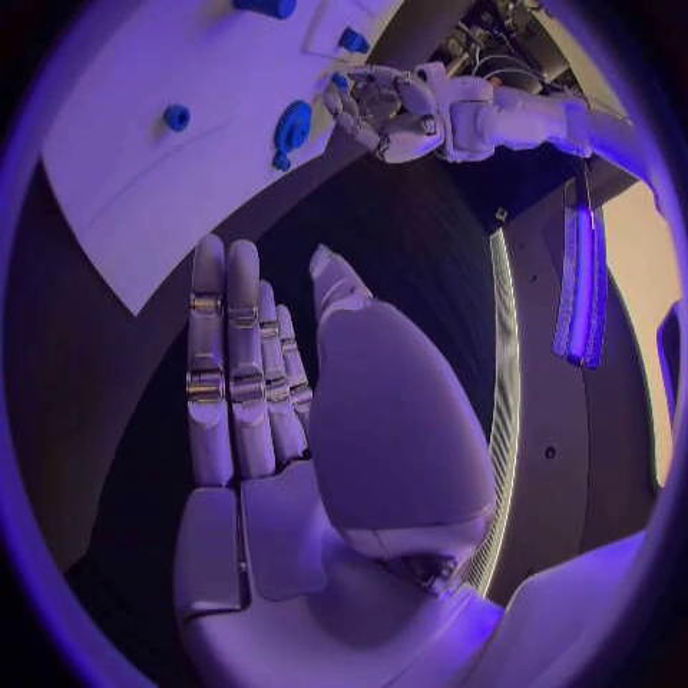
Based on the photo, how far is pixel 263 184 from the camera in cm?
22.7

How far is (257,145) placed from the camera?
0.162 m

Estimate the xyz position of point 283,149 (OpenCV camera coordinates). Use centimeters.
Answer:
(-7.3, -19.7, 19.3)

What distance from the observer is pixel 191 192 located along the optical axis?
0.409 feet

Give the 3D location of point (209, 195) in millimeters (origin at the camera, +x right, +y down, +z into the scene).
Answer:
(-135, -123, 152)

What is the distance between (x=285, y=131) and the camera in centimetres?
17.3

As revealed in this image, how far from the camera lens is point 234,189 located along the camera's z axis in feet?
0.597

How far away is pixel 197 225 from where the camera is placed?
16.0cm

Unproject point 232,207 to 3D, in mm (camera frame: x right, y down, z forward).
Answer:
(-137, -138, 201)

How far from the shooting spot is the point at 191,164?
0.343ft

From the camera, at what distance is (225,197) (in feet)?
0.578

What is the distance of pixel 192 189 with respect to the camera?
0.124 metres
